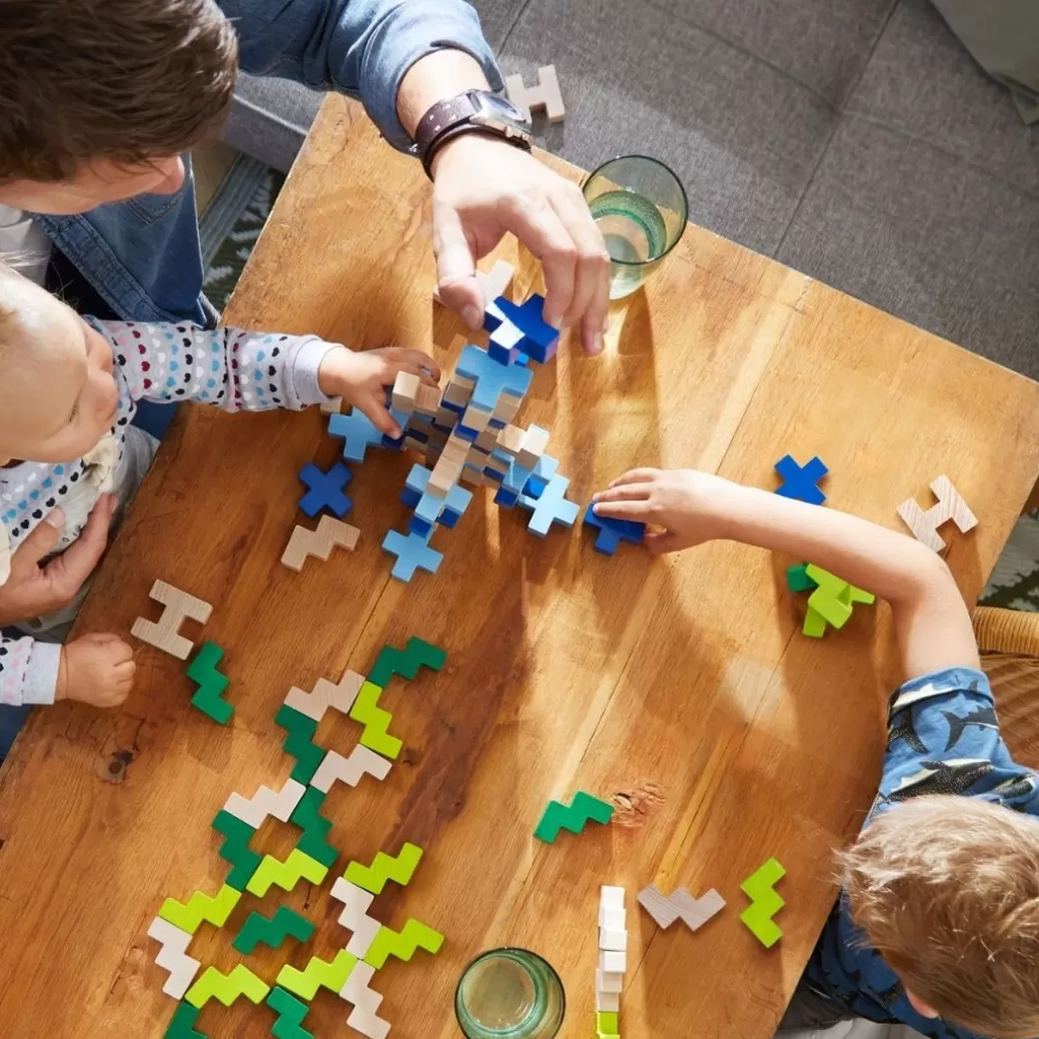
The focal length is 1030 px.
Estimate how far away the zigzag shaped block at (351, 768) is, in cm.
100.5
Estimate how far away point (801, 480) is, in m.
1.063
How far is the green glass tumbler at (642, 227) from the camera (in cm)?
109.6
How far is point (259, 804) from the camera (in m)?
0.998
